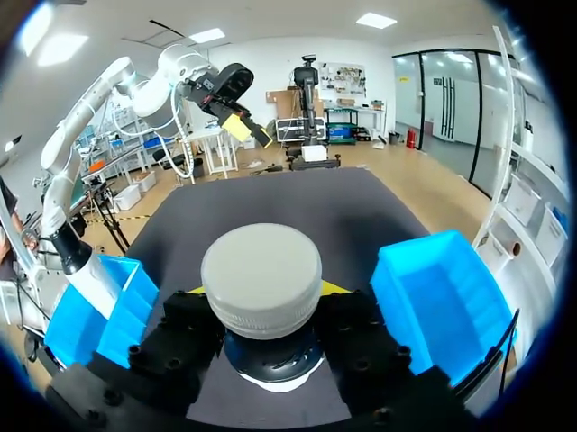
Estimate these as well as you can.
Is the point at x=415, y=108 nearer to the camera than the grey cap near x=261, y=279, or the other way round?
grey cap near x=261, y=279
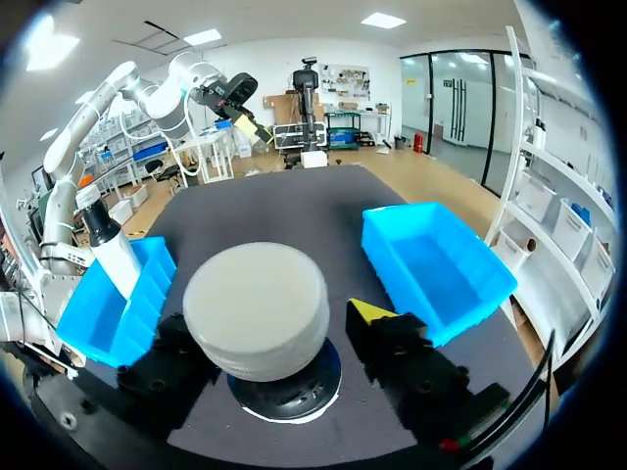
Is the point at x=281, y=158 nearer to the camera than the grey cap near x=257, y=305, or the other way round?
grey cap near x=257, y=305
